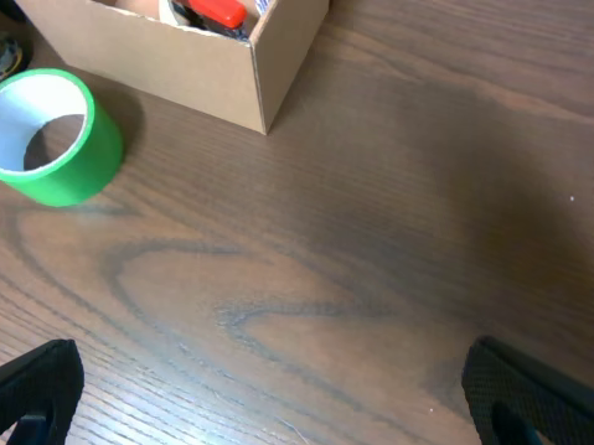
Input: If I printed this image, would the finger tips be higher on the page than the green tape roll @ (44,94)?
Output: no
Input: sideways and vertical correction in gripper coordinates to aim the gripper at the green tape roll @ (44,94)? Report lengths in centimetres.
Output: 17.4 cm left; 3.3 cm up
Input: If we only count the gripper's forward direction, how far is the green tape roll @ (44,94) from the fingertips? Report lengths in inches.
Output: 9.6 in
